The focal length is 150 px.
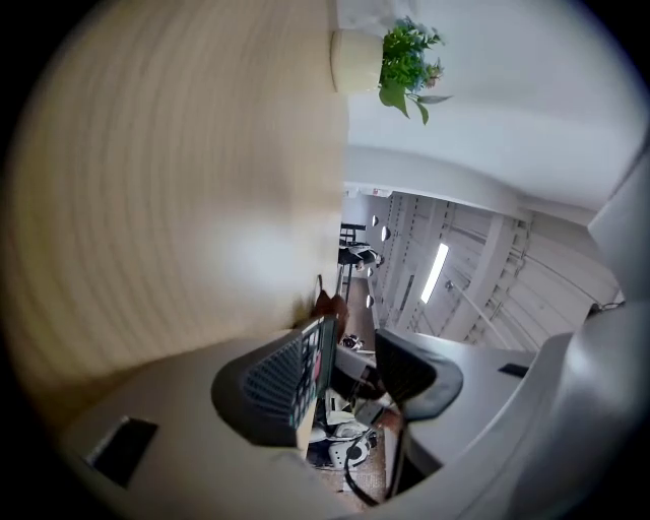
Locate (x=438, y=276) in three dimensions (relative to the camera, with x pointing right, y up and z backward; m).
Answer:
(1.812, -0.381, -2.428)

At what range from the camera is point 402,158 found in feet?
3.30

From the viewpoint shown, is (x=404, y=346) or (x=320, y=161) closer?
(x=404, y=346)

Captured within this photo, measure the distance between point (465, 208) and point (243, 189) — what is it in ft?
11.50

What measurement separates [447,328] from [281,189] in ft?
10.79

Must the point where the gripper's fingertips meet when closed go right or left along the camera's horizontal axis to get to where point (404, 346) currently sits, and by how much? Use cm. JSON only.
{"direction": "right", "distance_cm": 2.5}

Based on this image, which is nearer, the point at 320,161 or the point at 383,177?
the point at 320,161

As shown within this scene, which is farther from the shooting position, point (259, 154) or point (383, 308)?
point (383, 308)

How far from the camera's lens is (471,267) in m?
2.15

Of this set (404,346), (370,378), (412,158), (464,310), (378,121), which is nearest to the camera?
(404,346)

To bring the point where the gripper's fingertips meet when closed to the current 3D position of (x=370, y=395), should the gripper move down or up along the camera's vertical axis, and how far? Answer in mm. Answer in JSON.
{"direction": "down", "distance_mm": 175}

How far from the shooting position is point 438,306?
2999 mm

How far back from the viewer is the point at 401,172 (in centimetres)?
105.9

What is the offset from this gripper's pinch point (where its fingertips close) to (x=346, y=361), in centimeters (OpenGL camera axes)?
(0.8, -11.2, -10.1)

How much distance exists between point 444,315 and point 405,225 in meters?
2.87

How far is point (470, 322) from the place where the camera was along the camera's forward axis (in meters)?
1.91

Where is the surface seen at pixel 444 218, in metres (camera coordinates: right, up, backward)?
(2.522, 0.861, -3.106)

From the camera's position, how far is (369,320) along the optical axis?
15.213 ft

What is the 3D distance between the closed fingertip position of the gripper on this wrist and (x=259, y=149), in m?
0.13

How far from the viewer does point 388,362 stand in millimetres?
73

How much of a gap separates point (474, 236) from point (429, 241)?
1309 millimetres

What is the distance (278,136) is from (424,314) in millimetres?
4451

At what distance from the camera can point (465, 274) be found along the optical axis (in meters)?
2.29

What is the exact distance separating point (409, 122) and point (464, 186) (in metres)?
0.94

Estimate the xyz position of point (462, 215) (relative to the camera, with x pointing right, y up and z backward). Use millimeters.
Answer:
(2474, 782, -2456)

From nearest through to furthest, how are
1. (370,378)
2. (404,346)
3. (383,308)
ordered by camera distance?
(404,346), (370,378), (383,308)

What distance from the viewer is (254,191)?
0.228ft
